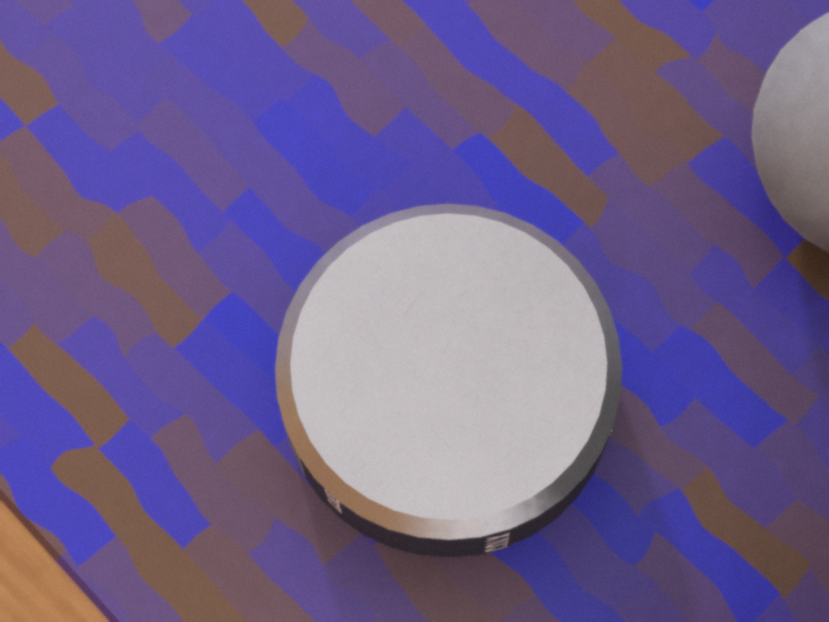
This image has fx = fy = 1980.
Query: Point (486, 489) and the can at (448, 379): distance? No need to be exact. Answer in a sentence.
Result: The distance separating point (486, 489) and the can at (448, 379) is roughly 1 inch.
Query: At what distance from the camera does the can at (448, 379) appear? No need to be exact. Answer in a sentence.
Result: The can at (448, 379) has a depth from the camera of 19 inches.
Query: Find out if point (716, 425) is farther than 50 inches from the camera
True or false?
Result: False.
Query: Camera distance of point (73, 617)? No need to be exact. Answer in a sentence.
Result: Along the camera's viewing axis, point (73, 617) is 44 inches out.
